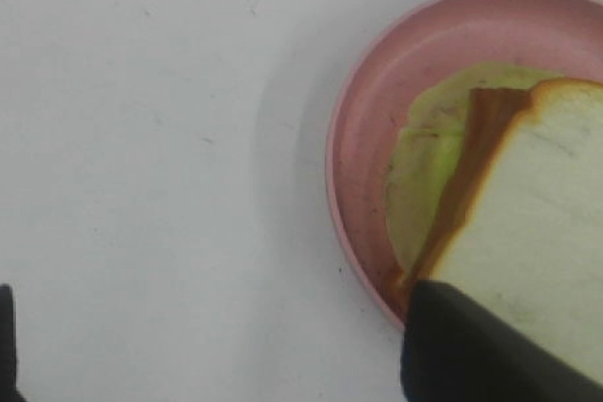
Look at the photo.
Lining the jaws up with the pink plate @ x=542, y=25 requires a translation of eighteen centimetres to the right and one centimetre up.
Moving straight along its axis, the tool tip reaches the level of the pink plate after twenty-six centimetres.
